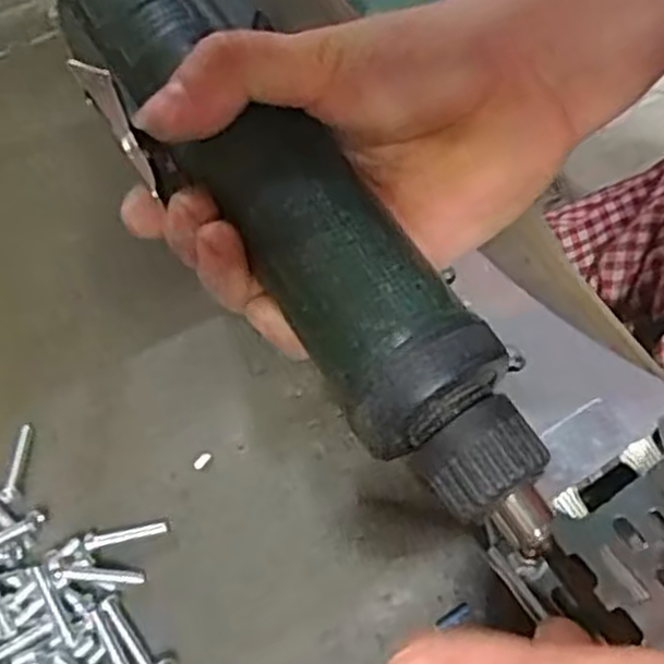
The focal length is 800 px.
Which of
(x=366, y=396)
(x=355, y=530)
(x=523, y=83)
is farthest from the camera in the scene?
(x=355, y=530)

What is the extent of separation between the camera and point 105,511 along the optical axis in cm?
24.9

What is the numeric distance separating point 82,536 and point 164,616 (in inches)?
1.27

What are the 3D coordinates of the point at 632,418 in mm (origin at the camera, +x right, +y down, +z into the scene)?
(84, 24, 214)

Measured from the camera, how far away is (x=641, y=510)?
20.1 centimetres

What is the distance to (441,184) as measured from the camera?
22.2cm

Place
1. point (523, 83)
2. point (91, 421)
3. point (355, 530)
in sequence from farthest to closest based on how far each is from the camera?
point (91, 421) > point (355, 530) > point (523, 83)

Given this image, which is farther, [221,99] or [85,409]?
[85,409]

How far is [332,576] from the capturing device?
0.745 ft

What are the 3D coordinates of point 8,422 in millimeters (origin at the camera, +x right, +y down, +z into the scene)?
(-99, 27, 271)

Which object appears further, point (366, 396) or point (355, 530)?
point (355, 530)

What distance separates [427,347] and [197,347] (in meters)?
0.108

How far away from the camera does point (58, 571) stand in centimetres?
23.1

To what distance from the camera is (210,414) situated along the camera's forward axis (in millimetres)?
258

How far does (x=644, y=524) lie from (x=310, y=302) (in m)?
0.103

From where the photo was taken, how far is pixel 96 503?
251 millimetres

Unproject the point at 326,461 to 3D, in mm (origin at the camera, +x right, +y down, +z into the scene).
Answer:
(0, 38, 244)

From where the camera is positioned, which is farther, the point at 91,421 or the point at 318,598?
the point at 91,421

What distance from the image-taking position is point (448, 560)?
0.739 feet

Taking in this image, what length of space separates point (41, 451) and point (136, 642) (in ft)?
0.226

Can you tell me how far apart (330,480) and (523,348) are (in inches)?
7.16

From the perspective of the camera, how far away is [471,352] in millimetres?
186

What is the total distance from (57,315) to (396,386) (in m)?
0.150
